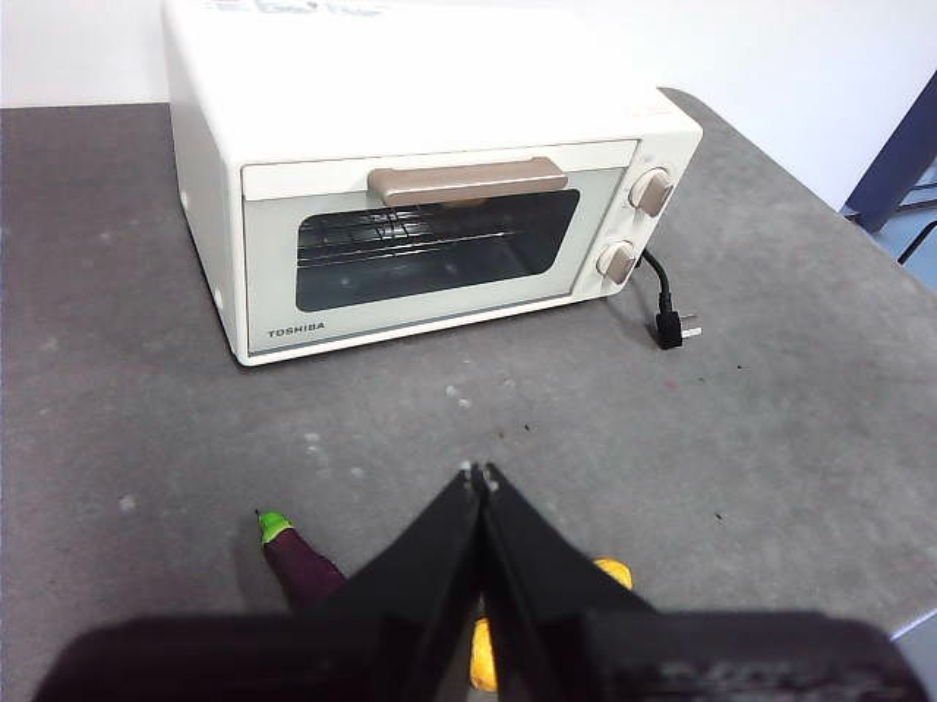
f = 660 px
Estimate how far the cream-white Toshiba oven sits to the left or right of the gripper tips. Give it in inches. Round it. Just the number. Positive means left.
2

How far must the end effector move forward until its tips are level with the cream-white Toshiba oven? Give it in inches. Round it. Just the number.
13

